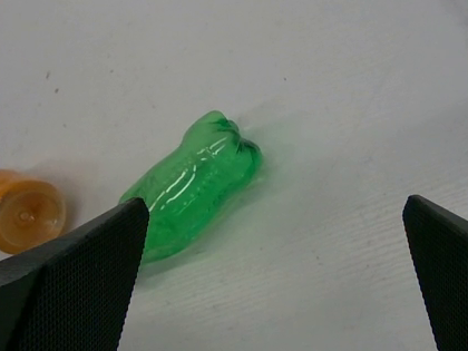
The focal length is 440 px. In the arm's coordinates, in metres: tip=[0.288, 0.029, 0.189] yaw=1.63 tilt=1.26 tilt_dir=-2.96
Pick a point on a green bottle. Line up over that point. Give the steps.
Green bottle: at (185, 188)
Going straight down, the gripper lands at: (368, 254)
Gap right in the image: about -0.122 m
Gap up in the image: about 0.046 m
Image right, in the arm's axes = (cos(yaw), sin(yaw)) = (cos(1.63), sin(1.63)) = (-0.059, 0.998)
Image up, in the arm's axes = (-sin(yaw), cos(yaw)) = (-0.998, -0.059)
Move = gap right * image right + gap up * image up = -0.122 * (-0.059, 0.998) + 0.046 * (-0.998, -0.059) = (-0.039, -0.124) m
Goal = tip + move = (0.288, 0.029) + (-0.039, -0.124) = (0.249, -0.095) m
Length of the move = sqrt((-0.039)^2 + (-0.124)^2) = 0.130 m
Lined up before the move (within 0.02 m)? 0.130 >= 0.02, so no
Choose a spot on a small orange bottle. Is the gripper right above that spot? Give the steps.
Small orange bottle: at (15, 210)
Going straight down, the gripper lands at: (368, 254)
Gap right in the image: about -0.270 m
Gap up in the image: about 0.037 m
Image right, in the arm's axes = (cos(yaw), sin(yaw)) = (cos(1.63), sin(1.63)) = (-0.059, 0.998)
Image up, in the arm's axes = (-sin(yaw), cos(yaw)) = (-0.998, -0.059)
Move = gap right * image right + gap up * image up = -0.270 * (-0.059, 0.998) + 0.037 * (-0.998, -0.059) = (-0.021, -0.272) m
Goal = tip + move = (0.288, 0.029) + (-0.021, -0.272) = (0.267, -0.243) m
Length of the move = sqrt((-0.021)^2 + (-0.272)^2) = 0.273 m
Lined up (within 0.02 m)? 0.273 >= 0.02, so no
